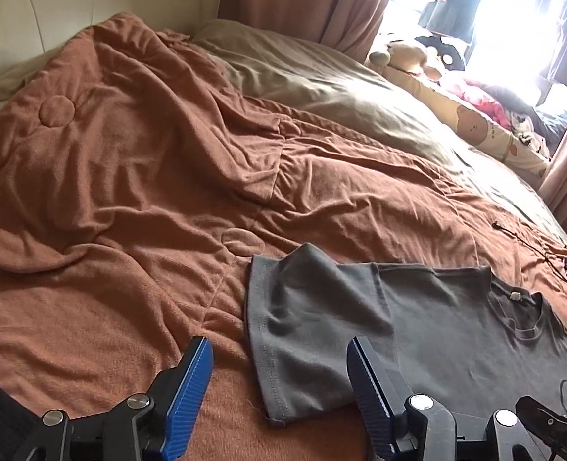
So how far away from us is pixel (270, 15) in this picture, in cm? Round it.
108 centimetres.

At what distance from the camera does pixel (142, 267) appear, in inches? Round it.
12 inches.

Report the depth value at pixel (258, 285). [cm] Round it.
32 centimetres.

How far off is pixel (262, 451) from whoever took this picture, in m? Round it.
0.19 metres.

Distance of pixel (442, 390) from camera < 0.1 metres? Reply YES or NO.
NO.

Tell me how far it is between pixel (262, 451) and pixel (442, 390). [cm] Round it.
21 centimetres.

